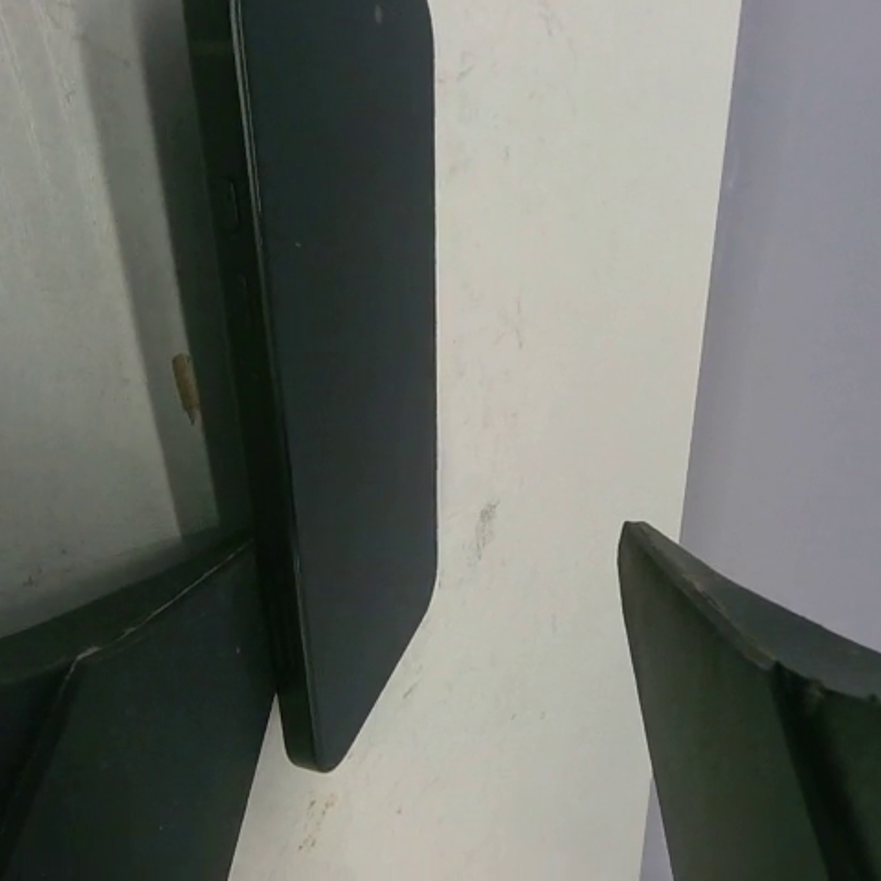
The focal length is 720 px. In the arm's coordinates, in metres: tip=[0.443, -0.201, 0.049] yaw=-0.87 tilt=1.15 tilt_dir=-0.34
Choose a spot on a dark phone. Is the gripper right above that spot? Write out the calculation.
Dark phone: at (345, 368)
Spot straight below the gripper: (382, 511)
Error right in the image ≈ -0.014 m
Error up in the image ≈ 0.037 m
Image right, in the arm's axes = (cos(yaw), sin(yaw)) = (cos(-0.87), sin(-0.87)) = (0.645, -0.764)
Image up, in the arm's axes = (-sin(yaw), cos(yaw)) = (0.764, 0.645)
Move = error right · image right + error up · image up = -0.014 · (0.645, -0.764) + 0.037 · (0.764, 0.645) = (0.019, 0.035) m
Goal = tip + move = (0.443, -0.201) + (0.019, 0.035) = (0.462, -0.166) m
Distance to move = √(0.019² + 0.035²) = 0.040 m
Lined up (within 0.02 m)? 0.040 ≥ 0.02, so no
